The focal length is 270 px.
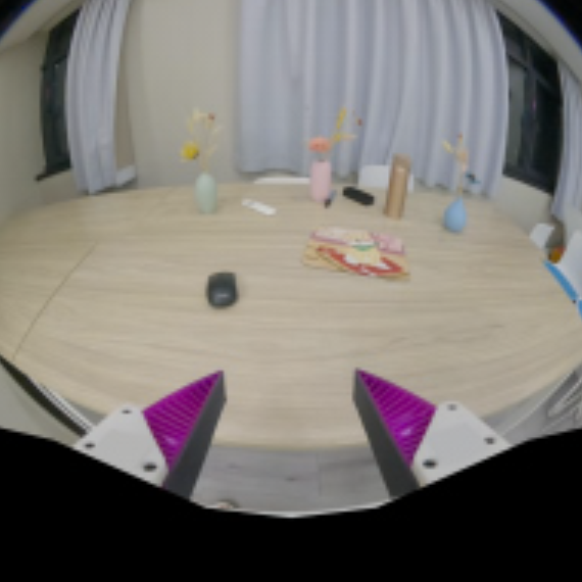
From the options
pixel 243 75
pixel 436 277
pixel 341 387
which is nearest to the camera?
pixel 341 387

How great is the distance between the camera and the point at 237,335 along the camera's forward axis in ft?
1.48

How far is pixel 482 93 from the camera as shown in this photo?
0.91 meters

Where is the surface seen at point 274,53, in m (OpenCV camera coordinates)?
(-0.085, -1.169, 0.926)

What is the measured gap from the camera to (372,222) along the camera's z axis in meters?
0.80

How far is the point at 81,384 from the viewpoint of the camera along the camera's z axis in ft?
1.08

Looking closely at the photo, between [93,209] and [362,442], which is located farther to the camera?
[93,209]

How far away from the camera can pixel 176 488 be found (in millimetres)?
65

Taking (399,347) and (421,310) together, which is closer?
(399,347)

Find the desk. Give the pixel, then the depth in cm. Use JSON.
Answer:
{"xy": [133, 317], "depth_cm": 46.5}

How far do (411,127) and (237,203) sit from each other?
1.09 meters

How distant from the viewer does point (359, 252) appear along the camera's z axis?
652 mm

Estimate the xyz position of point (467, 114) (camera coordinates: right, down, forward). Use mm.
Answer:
(1024, -994, 1021)

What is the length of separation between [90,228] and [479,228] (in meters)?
1.48

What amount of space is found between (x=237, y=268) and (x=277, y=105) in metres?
1.04

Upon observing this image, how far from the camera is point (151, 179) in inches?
55.08

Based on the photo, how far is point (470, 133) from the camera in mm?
1159

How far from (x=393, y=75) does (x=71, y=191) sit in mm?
2265
